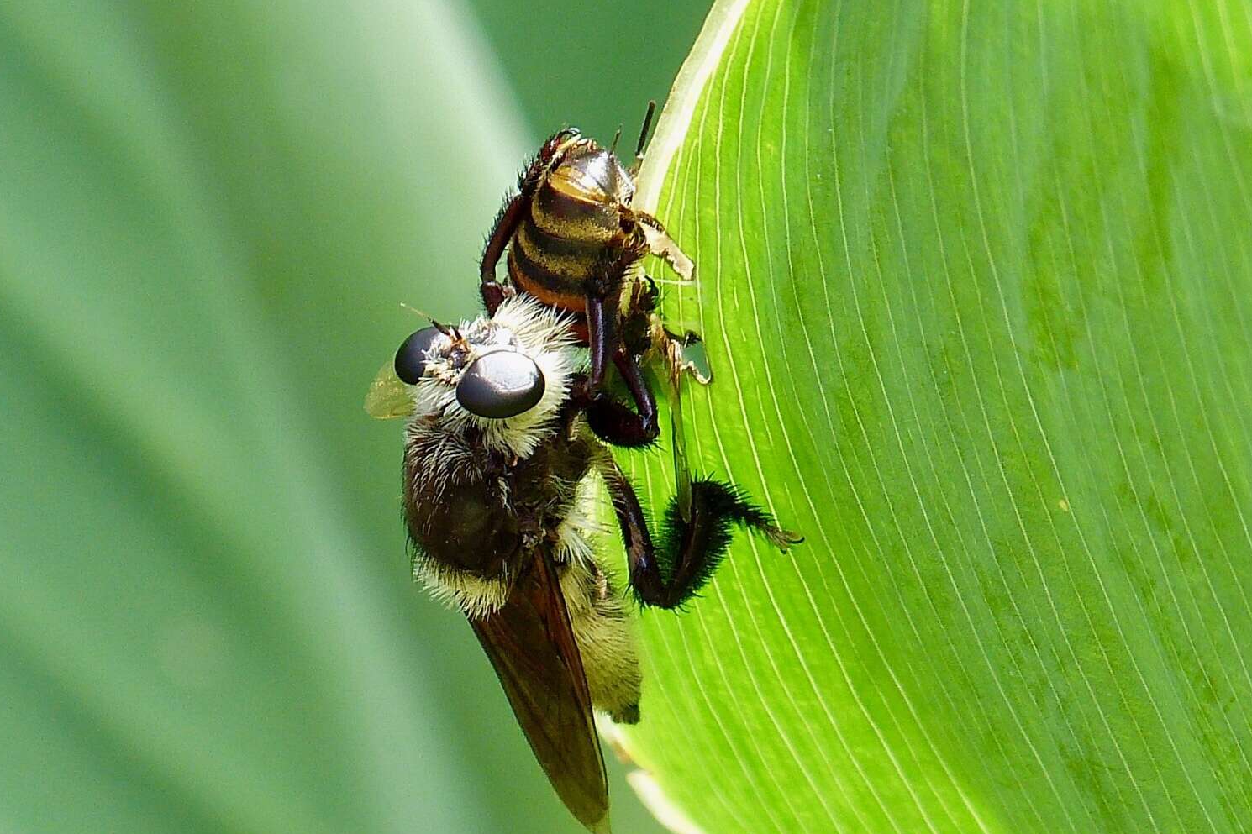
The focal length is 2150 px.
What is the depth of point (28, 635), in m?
0.102
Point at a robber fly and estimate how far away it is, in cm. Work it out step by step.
Position in the image: (543, 526)
Edges: (465, 324), (610, 830)
Apparent size = √((610 - 465)² + (830 - 324)²) = 526 px
Physical size ≈ 2.2 cm
Depth = focal length × physical size / apparent size = 2150 × 2.2 / 526 = 9.0 cm
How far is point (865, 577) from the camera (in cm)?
7.1
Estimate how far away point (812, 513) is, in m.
0.072
